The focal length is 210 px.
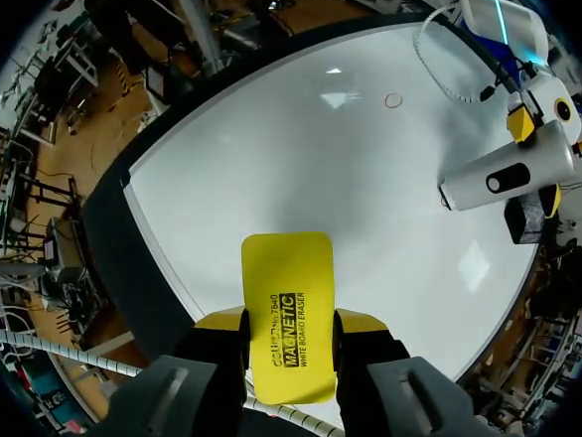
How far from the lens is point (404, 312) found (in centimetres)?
20.6

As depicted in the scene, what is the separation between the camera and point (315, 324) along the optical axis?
93 millimetres

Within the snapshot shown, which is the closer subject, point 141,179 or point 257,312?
point 257,312

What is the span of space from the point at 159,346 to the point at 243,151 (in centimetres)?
28.7

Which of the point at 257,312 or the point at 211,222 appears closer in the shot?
the point at 257,312

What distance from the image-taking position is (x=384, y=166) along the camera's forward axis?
22.8 cm

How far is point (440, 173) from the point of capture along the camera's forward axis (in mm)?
226

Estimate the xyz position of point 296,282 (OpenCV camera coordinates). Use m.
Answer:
(0.003, 0.030, 0.096)

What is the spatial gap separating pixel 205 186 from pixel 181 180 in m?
0.037

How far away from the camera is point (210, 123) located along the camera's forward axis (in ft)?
0.792

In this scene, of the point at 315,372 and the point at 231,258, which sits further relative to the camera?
the point at 231,258

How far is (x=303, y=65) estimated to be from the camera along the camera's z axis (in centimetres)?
25.1

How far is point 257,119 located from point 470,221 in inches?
12.71

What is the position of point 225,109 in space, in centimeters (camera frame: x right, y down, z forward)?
(-8.7, -14.5, 24.3)

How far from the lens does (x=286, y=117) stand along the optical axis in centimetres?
23.9

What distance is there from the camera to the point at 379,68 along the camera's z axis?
249 mm

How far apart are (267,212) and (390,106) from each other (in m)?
0.223
